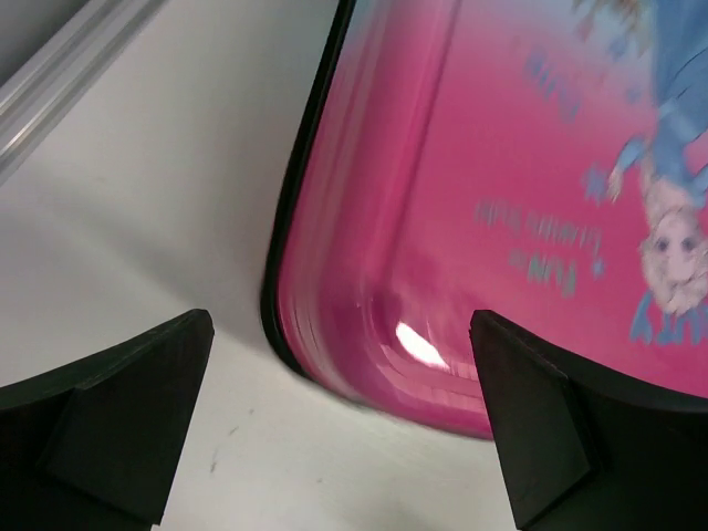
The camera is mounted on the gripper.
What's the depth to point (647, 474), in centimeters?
6 centimeters
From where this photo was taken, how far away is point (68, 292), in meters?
0.34 meters
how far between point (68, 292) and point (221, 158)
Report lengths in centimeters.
17 centimeters
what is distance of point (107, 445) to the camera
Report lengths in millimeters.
88 millimeters
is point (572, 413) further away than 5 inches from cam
no
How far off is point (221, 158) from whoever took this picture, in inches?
15 inches
